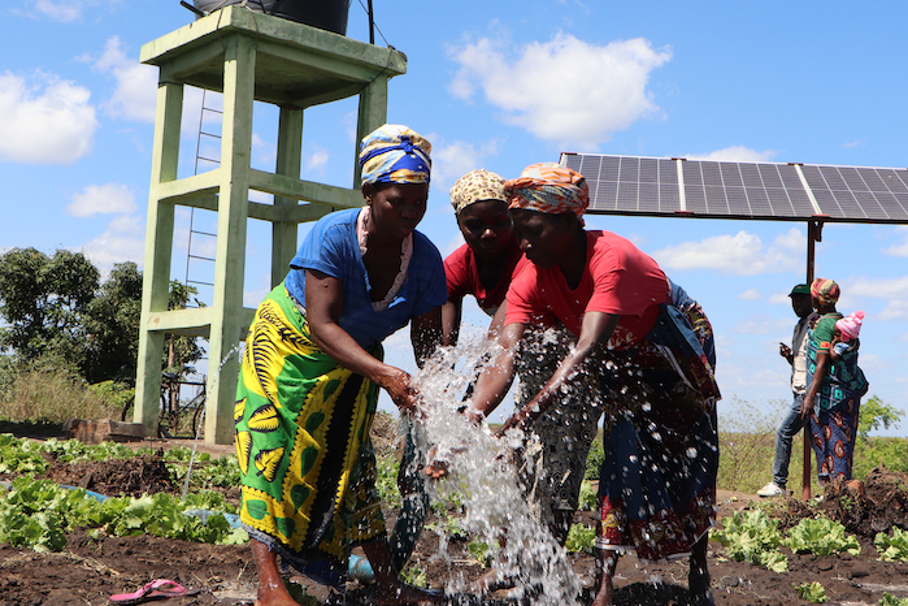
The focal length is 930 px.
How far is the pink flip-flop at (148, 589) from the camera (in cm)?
388.7
